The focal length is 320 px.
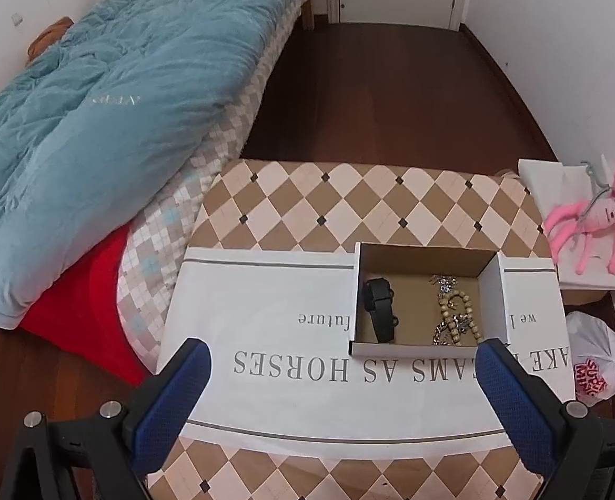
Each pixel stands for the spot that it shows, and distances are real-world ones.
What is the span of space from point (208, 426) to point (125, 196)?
1.105 feet

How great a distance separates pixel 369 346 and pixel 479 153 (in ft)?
3.721

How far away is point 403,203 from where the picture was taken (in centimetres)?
48.1

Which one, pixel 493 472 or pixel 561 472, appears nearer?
pixel 561 472

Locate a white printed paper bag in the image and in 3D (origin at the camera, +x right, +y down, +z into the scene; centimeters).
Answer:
[265, 310], at (-5.6, 8.0, 41.9)

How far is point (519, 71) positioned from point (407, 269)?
1.473 meters

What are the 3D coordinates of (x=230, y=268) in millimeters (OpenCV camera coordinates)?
(-111, 27, 456)

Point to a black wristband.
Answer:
(380, 308)

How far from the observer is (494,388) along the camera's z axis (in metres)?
0.088

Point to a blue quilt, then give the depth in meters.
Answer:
[92,110], 0.408 meters

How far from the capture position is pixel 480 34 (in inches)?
58.98

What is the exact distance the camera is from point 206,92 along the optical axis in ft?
1.658

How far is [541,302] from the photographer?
374 mm

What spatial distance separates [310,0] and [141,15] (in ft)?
3.826

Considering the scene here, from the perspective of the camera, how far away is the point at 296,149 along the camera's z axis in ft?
3.966

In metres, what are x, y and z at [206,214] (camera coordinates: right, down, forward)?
(-0.166, -0.057, 0.510)

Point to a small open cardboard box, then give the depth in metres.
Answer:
[492, 289], 0.354 metres

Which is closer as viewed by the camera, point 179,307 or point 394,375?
point 394,375

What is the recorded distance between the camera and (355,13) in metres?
1.792

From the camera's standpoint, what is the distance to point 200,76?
503 mm

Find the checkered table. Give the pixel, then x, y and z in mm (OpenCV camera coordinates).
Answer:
(339, 189), at (50, -96, 507)

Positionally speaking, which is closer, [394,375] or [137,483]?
[137,483]

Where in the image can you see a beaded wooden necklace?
[460, 316]
